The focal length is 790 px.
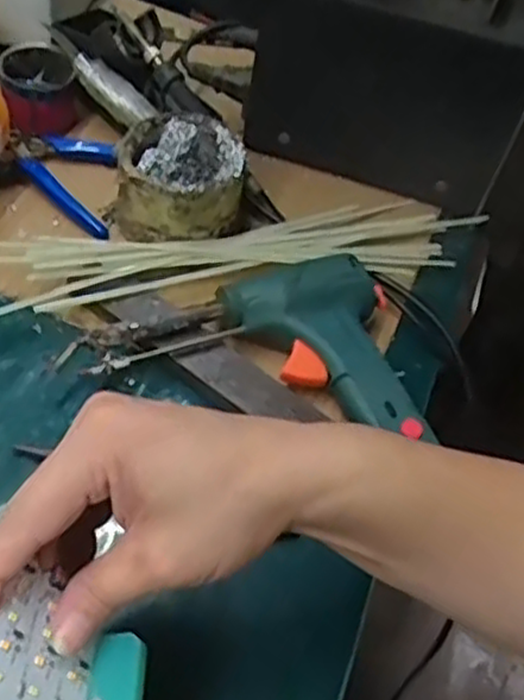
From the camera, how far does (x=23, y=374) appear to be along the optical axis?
458mm

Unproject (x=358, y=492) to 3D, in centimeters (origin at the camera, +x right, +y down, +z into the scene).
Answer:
(3.5, 5.2, 29.3)

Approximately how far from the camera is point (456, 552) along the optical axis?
1.047 ft

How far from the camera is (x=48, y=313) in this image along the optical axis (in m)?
0.487

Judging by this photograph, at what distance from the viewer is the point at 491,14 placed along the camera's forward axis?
0.506 meters

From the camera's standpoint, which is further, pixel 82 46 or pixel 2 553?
pixel 82 46

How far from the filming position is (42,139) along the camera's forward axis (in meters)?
0.560

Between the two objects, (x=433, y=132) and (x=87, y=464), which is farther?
(x=433, y=132)

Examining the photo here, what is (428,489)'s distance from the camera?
30.4 cm

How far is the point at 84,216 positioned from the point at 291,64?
17.3cm

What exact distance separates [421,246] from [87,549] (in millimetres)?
330

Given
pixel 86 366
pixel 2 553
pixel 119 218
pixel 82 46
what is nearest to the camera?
pixel 2 553

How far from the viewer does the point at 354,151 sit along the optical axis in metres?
0.582

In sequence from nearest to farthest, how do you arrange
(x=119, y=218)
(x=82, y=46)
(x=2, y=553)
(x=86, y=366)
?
(x=2, y=553) → (x=86, y=366) → (x=119, y=218) → (x=82, y=46)

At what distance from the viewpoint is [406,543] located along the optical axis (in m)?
0.317

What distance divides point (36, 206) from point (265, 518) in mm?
338

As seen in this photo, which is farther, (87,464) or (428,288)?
(428,288)

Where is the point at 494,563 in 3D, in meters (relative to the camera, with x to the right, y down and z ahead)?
(0.093, 0.086, 0.322)

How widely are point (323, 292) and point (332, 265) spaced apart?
0.017m

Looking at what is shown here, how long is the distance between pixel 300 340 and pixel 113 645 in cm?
22.1

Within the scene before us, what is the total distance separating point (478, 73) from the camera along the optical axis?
0.512m

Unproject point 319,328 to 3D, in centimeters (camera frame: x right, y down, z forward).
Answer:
(3.3, -1.2, 46.7)

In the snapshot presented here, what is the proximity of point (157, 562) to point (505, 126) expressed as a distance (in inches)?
15.59
